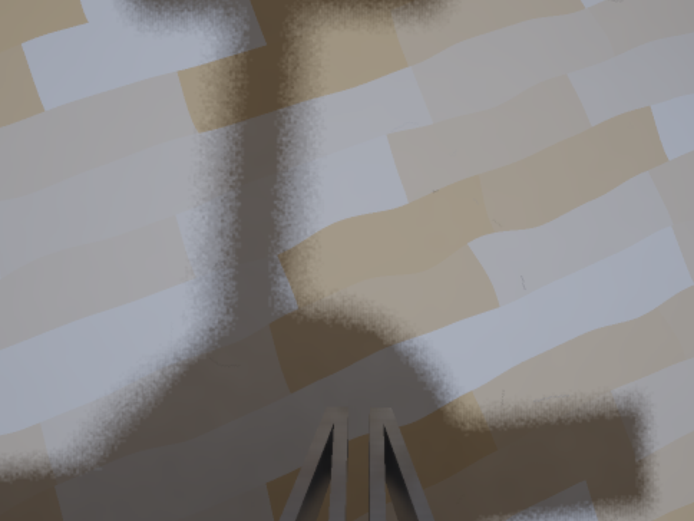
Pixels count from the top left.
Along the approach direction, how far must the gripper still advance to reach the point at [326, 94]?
The gripper's remaining advance to be level with the point at [326, 94] is 2.0 in.
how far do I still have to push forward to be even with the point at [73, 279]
The forward offset of the point at [73, 279] from the gripper's fingertips along the approach axis is 0.9 in.
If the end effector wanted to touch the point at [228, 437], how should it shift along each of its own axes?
For the jaws to reach the point at [228, 437], they need to travel 0.9 in left, 0.5 in down and 0.3 in forward.
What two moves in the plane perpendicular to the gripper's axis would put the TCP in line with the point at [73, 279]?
The planar move that aligns the end effector with the point at [73, 279] is 2.0 in left and 0.5 in up.
